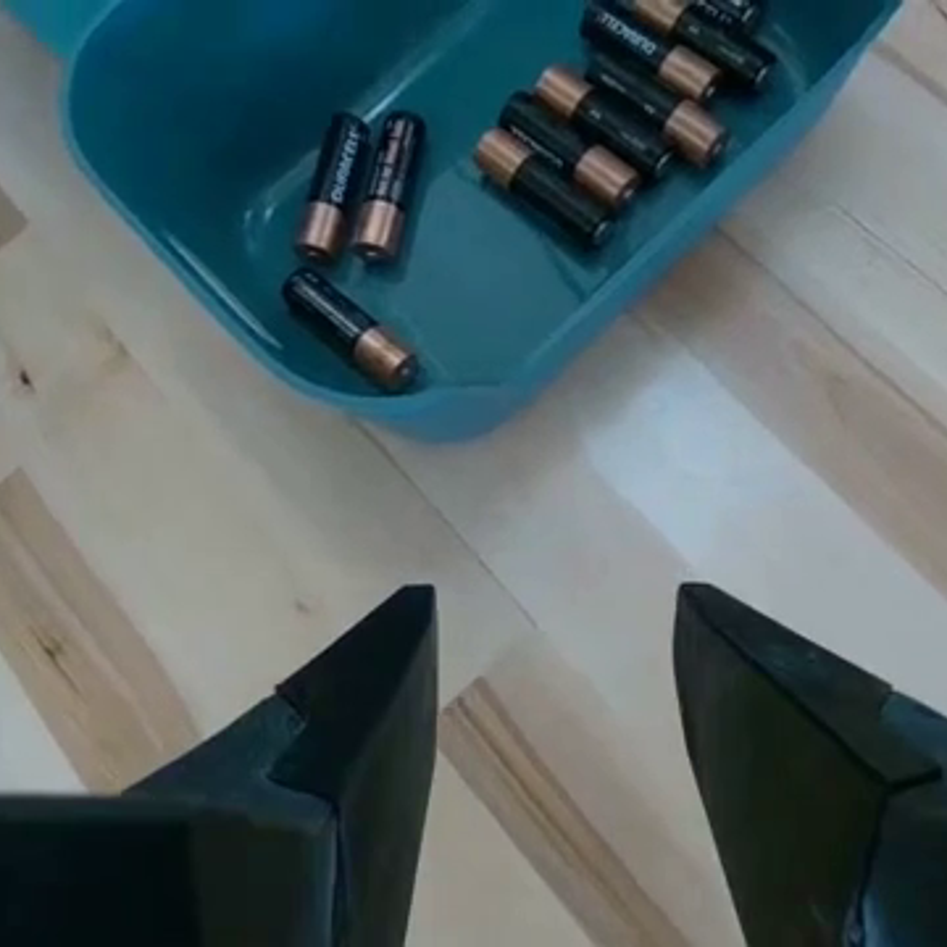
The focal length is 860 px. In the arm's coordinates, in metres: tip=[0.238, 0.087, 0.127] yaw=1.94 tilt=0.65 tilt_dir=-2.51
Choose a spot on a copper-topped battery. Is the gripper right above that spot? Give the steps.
Copper-topped battery: pixel (695, 69)
Spot straight below the gripper: (600, 675)
Error right in the picture ≈ 0.037 m
Error up in the picture ≈ 0.178 m
Picture right, in the arm's axes = (cos(yaw), sin(yaw)) = (cos(1.94), sin(1.94)) = (-0.361, 0.933)
Picture up, in the arm's axes = (-sin(yaw), cos(yaw)) = (-0.933, -0.361)
Move = error right × picture right + error up × picture up = 0.037 × (-0.361, 0.933) + 0.178 × (-0.933, -0.361) = (-0.179, -0.030) m
Goal = tip + move = (0.238, 0.087) + (-0.179, -0.030) = (0.059, 0.057) m
Length of the move = √((-0.179)² + (-0.030)²) = 0.181 m
Lined up (within 0.02 m)? 0.181 ≥ 0.02, so no
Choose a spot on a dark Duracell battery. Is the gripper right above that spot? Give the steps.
Dark Duracell battery: pixel (582, 161)
Spot straight below the gripper: (600, 675)
Error right in the picture ≈ 0.001 m
Error up in the picture ≈ 0.151 m
Picture right, in the arm's axes = (cos(yaw), sin(yaw)) = (cos(1.94), sin(1.94)) = (-0.361, 0.933)
Picture up, in the arm's axes = (-sin(yaw), cos(yaw)) = (-0.933, -0.361)
Move = error right × picture right + error up × picture up = 0.001 × (-0.361, 0.933) + 0.151 × (-0.933, -0.361) = (-0.141, -0.054) m
Goal = tip + move = (0.238, 0.087) + (-0.141, -0.054) = (0.097, 0.033) m
Length of the move = √((-0.141)² + (-0.054)²) = 0.151 m
Lined up (within 0.02 m)? 0.151 ≥ 0.02, so no
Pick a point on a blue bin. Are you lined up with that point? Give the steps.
Blue bin: pixel (209, 82)
Spot straight below the gripper: (600, 675)
Error right in the picture ≈ -0.102 m
Error up in the picture ≈ 0.165 m
Picture right, in the arm's axes = (cos(yaw), sin(yaw)) = (cos(1.94), sin(1.94)) = (-0.361, 0.933)
Picture up, in the arm's axes = (-sin(yaw), cos(yaw)) = (-0.933, -0.361)
Move = error right × picture right + error up × picture up = -0.102 × (-0.361, 0.933) + 0.165 × (-0.933, -0.361) = (-0.117, -0.155) m
Goal = tip + move = (0.238, 0.087) + (-0.117, -0.155) = (0.121, -0.068) m
Length of the move = √((-0.117)² + (-0.155)²) = 0.194 m
Lined up (within 0.02 m)? 0.194 ≥ 0.02, so no
